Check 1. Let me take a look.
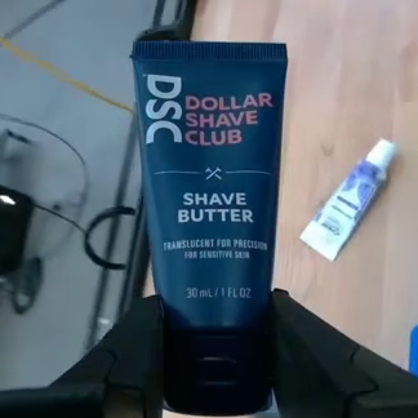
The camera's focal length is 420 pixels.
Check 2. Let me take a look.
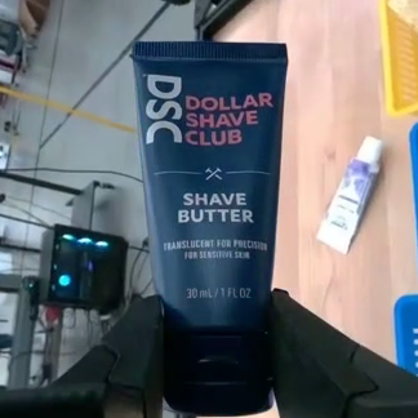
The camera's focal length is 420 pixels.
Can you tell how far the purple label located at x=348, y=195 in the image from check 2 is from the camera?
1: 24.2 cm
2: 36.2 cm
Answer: 2
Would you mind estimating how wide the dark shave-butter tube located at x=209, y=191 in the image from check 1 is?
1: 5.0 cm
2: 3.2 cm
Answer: 2
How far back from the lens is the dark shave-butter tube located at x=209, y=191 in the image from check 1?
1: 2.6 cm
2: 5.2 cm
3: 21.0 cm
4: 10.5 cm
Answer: 4
